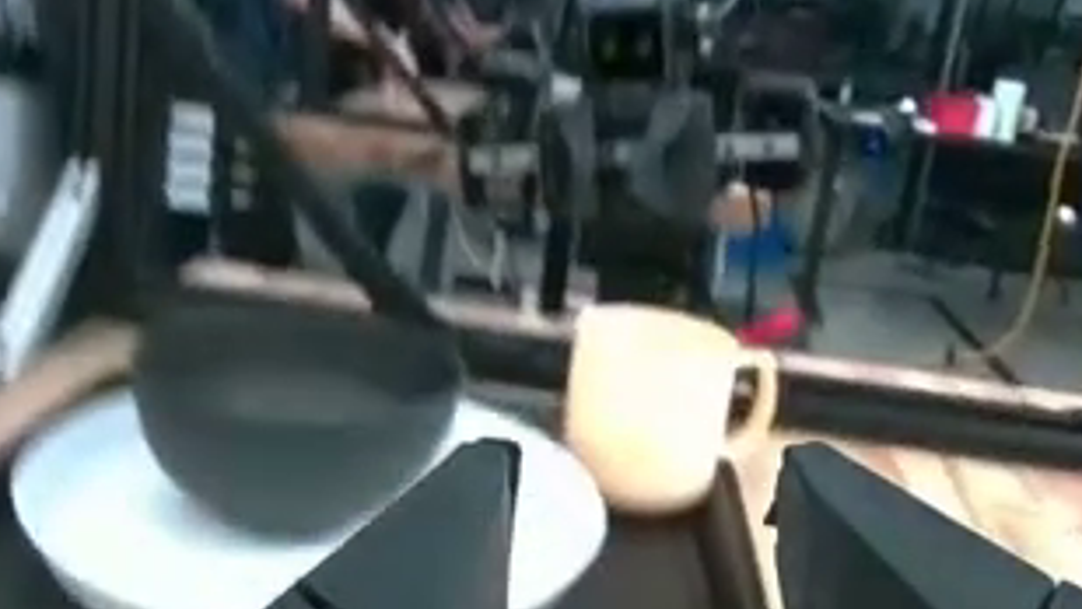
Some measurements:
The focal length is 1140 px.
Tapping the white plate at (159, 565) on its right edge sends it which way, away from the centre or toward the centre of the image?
Away from the centre.
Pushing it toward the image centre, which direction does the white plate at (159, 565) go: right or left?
Right.
